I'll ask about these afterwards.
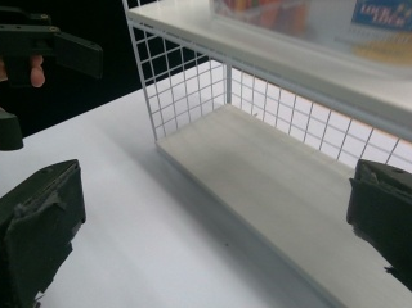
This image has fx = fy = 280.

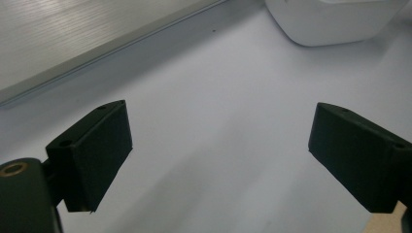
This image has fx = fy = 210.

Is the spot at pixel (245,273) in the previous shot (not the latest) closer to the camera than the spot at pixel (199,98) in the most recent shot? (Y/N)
N.

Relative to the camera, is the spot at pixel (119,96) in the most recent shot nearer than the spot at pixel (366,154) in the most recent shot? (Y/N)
N.

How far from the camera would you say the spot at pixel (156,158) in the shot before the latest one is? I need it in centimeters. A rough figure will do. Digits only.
42

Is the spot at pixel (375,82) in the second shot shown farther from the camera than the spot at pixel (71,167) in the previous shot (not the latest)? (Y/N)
Y.

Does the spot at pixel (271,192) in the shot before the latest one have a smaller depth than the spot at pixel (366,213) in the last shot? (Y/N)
N.

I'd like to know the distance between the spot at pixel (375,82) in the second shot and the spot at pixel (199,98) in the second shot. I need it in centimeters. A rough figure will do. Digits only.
18

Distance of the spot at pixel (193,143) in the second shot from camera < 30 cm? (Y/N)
Y.

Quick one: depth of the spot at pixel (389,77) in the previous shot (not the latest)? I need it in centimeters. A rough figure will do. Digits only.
15

